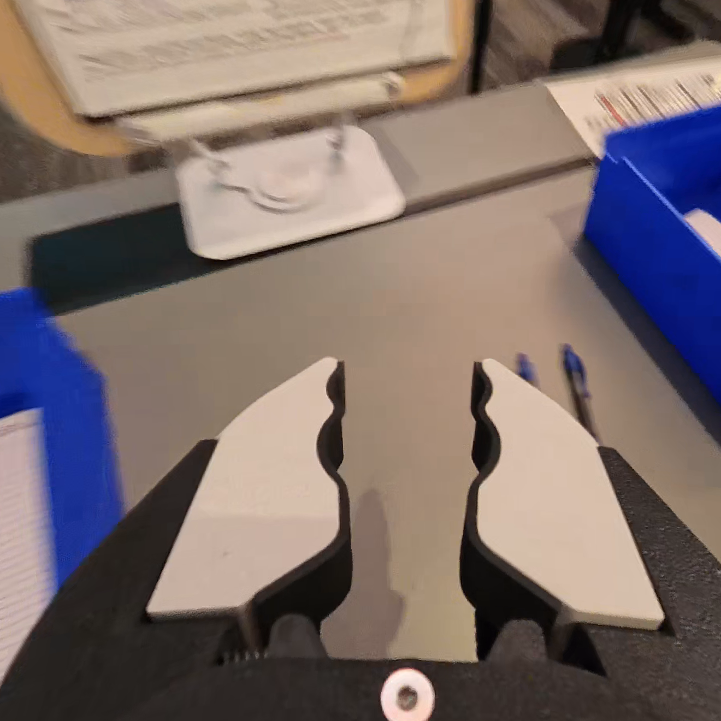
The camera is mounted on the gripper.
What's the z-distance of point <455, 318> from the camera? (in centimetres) around 41.3 centimetres
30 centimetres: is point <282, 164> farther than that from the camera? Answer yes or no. yes
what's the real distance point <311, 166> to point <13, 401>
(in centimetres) around 37.0 centimetres
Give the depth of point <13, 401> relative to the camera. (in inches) around 15.9 inches
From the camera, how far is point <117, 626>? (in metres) around 0.061 metres
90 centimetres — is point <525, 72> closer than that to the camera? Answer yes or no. no
